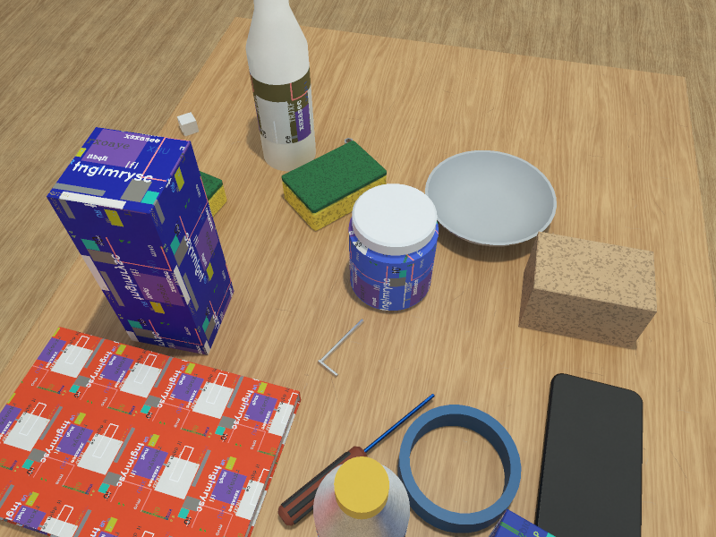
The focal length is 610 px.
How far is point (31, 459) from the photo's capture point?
18.45 inches

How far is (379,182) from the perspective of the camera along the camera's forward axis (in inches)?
25.17

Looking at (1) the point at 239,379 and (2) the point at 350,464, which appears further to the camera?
(1) the point at 239,379

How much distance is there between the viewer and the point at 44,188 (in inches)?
61.85

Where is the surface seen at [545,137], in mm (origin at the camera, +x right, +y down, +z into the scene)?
(220, -154, 715)

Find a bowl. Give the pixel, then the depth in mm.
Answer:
(491, 198), 651 mm

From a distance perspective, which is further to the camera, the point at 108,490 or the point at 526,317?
the point at 526,317

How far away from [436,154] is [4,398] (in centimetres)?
49.4

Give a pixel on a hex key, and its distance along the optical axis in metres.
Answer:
(335, 347), 0.544 metres

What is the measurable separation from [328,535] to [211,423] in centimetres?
17.1

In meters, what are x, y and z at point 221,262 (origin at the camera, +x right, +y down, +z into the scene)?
(-0.120, -0.005, 0.537)

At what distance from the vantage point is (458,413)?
0.484 meters

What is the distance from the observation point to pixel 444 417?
487mm

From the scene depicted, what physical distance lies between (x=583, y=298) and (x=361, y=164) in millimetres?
265

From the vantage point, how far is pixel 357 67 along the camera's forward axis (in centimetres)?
79.8

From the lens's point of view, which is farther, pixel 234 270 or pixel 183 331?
pixel 234 270

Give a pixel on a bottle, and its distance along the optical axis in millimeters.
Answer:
[361, 501], 324 millimeters

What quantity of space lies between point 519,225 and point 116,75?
161.9 cm

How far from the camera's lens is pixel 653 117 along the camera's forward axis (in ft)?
2.414

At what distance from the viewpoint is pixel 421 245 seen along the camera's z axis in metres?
0.503
